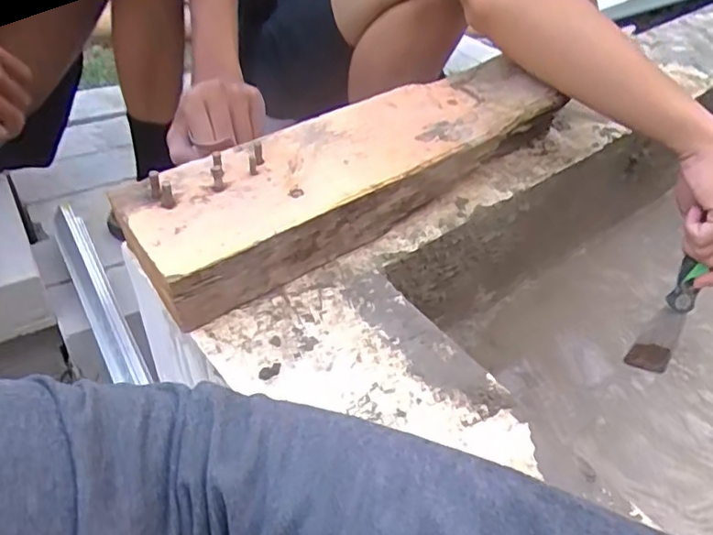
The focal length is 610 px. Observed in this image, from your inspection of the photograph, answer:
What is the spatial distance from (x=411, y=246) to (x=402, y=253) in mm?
15

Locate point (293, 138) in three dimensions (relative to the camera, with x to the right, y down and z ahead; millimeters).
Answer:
(-62, -126, 594)

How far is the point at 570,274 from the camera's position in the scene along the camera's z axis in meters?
0.883

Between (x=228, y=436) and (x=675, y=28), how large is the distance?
1.152 metres

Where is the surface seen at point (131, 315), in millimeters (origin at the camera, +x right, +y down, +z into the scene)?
(-345, 74, 928)

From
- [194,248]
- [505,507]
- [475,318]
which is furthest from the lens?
[475,318]

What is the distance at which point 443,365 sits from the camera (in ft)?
1.545

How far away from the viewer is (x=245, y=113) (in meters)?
0.730

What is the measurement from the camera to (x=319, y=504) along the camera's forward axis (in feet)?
0.655

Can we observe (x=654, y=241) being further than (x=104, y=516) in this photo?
Yes

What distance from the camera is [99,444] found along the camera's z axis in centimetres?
20.7

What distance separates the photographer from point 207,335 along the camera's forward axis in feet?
1.552

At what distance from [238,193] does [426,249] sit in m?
0.184

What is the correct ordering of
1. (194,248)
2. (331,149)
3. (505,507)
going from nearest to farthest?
(505,507)
(194,248)
(331,149)

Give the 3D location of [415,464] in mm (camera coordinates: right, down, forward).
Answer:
(20, 67, 206)

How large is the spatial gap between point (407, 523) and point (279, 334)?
0.993ft

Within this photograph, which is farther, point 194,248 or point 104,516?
point 194,248

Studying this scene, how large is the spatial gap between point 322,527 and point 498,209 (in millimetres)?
497

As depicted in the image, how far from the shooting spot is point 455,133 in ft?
2.048

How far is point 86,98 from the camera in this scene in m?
1.677

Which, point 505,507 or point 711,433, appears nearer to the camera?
point 505,507

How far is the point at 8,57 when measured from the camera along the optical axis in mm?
576

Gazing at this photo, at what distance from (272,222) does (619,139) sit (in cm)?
49.5
